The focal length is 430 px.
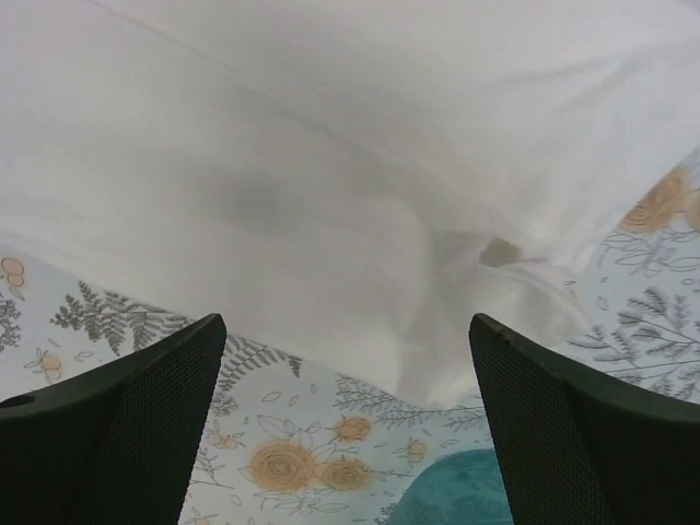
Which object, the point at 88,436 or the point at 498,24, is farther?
the point at 498,24

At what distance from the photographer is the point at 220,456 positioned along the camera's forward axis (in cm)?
27.5

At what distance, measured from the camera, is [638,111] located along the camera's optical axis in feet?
0.659

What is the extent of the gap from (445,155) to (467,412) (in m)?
0.158

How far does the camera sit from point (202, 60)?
19.0cm

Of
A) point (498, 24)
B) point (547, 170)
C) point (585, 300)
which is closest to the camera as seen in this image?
point (498, 24)

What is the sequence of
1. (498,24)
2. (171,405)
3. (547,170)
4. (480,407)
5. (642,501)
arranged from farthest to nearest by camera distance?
1. (480,407)
2. (547,170)
3. (498,24)
4. (171,405)
5. (642,501)

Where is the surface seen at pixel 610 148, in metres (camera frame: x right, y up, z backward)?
(0.127, 0.058, -0.207)

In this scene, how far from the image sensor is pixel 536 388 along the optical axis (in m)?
0.094

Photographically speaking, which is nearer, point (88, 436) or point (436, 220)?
point (88, 436)

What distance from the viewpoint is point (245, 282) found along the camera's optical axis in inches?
9.05

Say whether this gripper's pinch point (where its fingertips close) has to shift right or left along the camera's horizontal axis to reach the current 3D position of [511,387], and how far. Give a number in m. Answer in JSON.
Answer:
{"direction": "right", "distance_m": 0.043}

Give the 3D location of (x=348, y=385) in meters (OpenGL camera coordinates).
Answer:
(-0.001, -0.070, -0.256)

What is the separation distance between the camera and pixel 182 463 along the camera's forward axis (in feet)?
0.360

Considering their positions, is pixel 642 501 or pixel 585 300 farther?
pixel 585 300

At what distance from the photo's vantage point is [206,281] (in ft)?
0.752

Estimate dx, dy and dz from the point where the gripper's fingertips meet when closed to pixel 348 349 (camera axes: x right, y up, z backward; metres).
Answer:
(0.000, -0.028, -0.097)

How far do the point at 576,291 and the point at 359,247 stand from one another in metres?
0.123

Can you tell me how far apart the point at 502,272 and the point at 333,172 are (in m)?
0.105

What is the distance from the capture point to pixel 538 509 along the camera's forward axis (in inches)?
3.69

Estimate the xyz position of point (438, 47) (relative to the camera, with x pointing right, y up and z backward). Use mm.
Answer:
(39, 98, -190)

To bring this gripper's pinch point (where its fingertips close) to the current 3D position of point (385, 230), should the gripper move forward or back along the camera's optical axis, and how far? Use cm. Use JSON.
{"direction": "forward", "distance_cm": 7.1}

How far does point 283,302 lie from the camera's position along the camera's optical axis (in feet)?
0.770

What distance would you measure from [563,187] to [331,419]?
186 millimetres

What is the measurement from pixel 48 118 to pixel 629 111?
272mm

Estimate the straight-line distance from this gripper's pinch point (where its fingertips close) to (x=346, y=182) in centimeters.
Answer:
8.7

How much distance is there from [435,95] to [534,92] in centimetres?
4.6
